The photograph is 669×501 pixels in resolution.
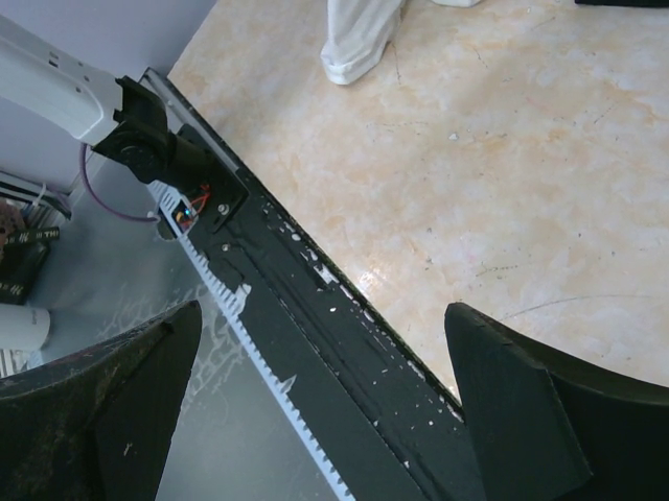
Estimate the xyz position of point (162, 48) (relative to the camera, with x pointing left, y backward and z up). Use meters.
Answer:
(0.302, -0.713, 0.362)

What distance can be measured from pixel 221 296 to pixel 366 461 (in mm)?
246

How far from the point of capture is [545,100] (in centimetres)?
33.9

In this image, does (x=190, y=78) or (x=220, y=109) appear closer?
(x=220, y=109)

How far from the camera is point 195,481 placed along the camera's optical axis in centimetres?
43.5

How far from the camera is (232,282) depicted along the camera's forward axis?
47.7cm

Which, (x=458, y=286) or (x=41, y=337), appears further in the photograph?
(x=41, y=337)

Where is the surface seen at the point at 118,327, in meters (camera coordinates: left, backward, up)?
(0.306, -0.576, -0.104)

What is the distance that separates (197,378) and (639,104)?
0.491 meters

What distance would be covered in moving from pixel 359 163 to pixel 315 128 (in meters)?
0.083

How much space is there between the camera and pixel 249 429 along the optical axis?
0.413m

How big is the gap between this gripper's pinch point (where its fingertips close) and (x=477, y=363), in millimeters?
56

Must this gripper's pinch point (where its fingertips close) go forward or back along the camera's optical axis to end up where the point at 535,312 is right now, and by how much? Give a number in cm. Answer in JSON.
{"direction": "forward", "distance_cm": 15.6}

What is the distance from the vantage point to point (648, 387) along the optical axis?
7.6 centimetres

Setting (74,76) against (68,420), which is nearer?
(68,420)

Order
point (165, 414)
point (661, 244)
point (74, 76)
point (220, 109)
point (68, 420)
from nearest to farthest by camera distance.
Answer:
point (68, 420), point (165, 414), point (661, 244), point (74, 76), point (220, 109)

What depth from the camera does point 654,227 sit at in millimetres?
278

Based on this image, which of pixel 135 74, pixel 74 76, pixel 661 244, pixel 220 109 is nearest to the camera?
pixel 661 244

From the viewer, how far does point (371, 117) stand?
43.3cm

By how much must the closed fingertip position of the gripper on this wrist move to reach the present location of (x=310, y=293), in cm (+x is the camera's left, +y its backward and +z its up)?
(2.0, -26.9, -2.0)

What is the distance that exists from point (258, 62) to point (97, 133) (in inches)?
9.82

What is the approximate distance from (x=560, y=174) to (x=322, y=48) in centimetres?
32.4

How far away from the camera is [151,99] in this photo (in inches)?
17.60

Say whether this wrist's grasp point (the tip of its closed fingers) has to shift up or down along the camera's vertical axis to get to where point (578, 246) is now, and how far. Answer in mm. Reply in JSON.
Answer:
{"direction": "up", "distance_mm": 25}

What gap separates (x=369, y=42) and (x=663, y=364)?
39.2 cm

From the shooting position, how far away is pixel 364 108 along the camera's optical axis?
0.442 m

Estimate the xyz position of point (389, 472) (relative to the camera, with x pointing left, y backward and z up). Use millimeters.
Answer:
(-45, -331, -178)
